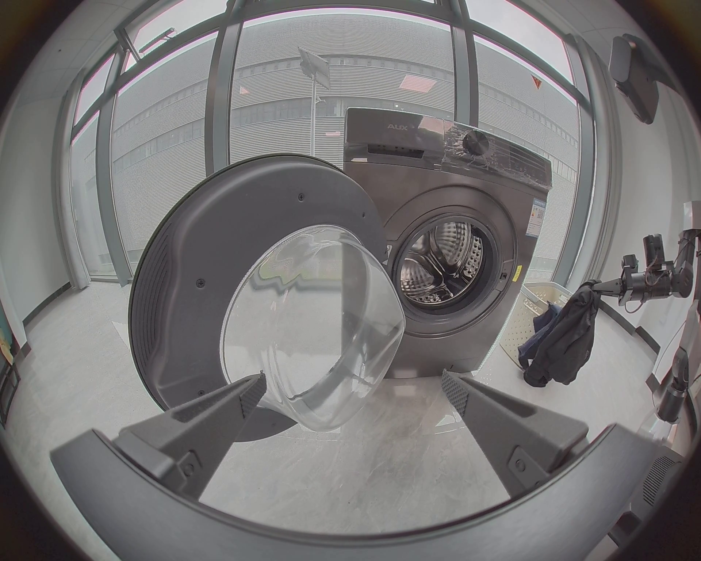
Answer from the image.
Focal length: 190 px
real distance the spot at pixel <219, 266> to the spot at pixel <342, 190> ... 6.8 in
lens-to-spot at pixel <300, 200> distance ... 7.5 in
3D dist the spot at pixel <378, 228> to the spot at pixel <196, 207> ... 11.4 in
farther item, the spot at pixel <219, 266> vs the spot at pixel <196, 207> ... the spot at pixel <219, 266>
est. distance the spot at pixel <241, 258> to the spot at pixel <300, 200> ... 3.4 in
